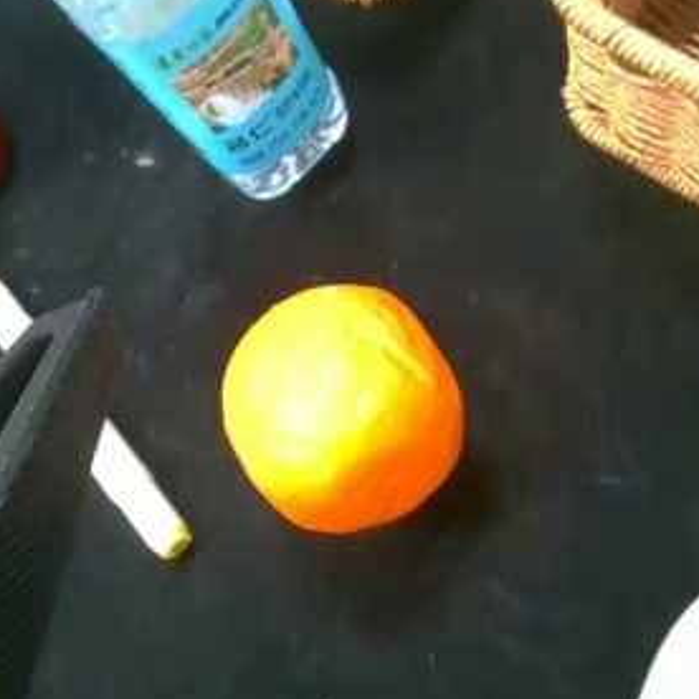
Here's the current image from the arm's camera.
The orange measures 0.068 m across.
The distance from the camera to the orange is 0.226 m.
